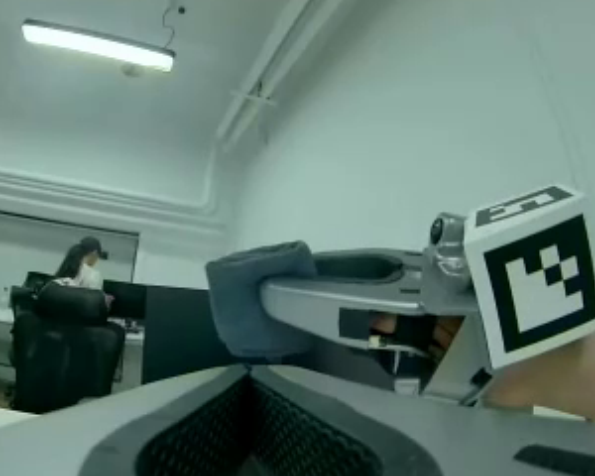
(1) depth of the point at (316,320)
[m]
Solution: ~0.17 m
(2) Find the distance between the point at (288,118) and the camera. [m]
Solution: ~2.60 m
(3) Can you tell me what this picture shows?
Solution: A grey gripper with a black-and-white marker cube attached holds a folded blue-grey cloth in a pale-walled office, where a person in a cap is near a desk in the background.
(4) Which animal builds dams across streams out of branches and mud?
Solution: The beaver
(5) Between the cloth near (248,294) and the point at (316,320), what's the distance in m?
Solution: ~0.05 m
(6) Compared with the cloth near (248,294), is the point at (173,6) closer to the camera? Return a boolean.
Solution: false
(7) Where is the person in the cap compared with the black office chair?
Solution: Behind the chair
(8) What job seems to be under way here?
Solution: A gripper seems to be picking up or handling a folded cloth.
